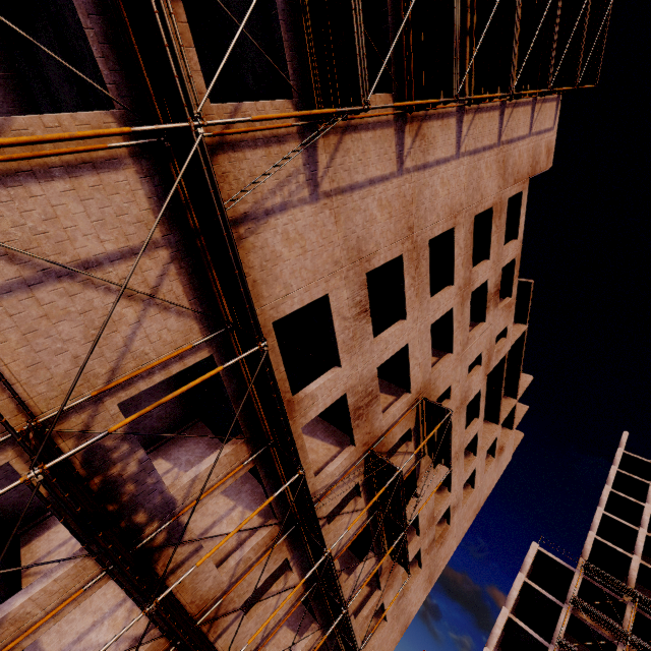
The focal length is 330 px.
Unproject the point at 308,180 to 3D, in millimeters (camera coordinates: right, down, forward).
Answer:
(-449, -3876, 8703)

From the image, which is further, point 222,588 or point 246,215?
point 222,588

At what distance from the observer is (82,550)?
283 inches

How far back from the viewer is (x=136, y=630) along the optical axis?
31.0ft

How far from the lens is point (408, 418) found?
52.4 feet

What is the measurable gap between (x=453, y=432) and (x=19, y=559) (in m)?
21.3

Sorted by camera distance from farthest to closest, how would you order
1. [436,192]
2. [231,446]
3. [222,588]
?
[436,192]
[222,588]
[231,446]

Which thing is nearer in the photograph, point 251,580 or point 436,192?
point 251,580

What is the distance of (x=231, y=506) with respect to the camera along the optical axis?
40.8 feet

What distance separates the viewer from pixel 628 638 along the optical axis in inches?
1097

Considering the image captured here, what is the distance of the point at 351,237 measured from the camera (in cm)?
1030

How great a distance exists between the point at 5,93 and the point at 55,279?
43.4 ft

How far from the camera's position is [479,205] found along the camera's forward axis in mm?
15758

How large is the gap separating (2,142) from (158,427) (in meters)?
14.7

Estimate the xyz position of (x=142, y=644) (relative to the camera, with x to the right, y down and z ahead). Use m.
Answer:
(-4.71, 8.23, 8.40)

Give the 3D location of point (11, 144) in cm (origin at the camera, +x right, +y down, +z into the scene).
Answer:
(-359, -207, 373)

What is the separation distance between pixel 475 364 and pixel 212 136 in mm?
21217

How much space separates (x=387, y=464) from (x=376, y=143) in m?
11.8

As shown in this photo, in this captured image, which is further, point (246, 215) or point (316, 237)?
point (316, 237)

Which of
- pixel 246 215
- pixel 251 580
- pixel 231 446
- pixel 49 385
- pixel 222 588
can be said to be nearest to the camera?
pixel 49 385

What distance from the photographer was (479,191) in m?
15.4

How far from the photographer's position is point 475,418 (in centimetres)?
2380

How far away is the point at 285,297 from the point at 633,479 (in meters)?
60.5
